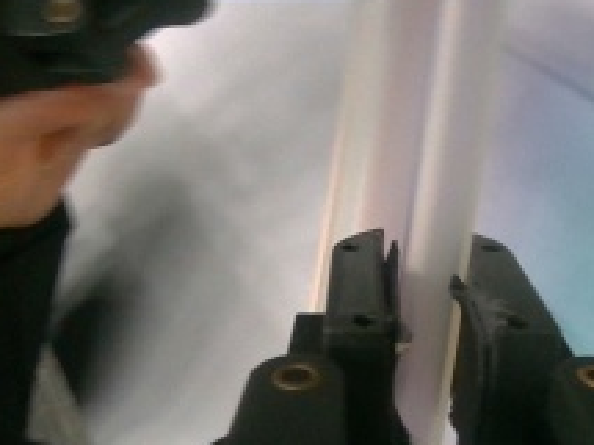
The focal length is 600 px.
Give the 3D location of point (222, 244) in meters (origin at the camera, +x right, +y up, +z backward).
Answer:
(-0.035, -0.011, -0.296)

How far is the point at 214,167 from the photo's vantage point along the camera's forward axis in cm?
31.6

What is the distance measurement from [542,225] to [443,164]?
0.143 metres

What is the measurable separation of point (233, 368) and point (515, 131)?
0.514ft

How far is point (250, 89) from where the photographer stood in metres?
0.315

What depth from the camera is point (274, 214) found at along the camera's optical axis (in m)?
0.280

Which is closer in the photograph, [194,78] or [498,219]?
[498,219]

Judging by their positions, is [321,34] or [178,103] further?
[178,103]

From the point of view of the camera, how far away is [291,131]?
28.9 cm

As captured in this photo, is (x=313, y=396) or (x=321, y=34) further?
(x=321, y=34)

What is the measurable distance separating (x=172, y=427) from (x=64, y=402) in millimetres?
87

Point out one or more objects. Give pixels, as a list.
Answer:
- phone [435, 128]

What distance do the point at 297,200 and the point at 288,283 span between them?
38mm

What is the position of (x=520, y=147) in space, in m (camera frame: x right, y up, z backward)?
(0.083, 0.028, -0.216)

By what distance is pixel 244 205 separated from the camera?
294 millimetres

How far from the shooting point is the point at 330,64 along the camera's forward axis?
28.5 centimetres

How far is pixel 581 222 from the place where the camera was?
195 millimetres

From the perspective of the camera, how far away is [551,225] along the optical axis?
20.1cm
